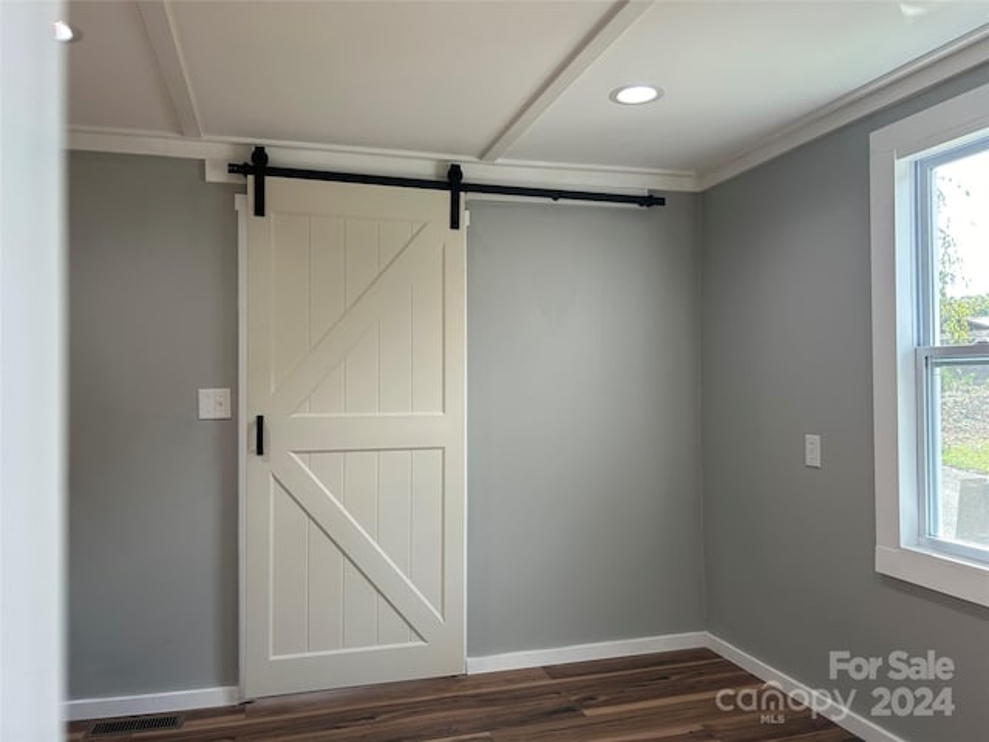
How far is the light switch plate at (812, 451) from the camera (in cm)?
290.6
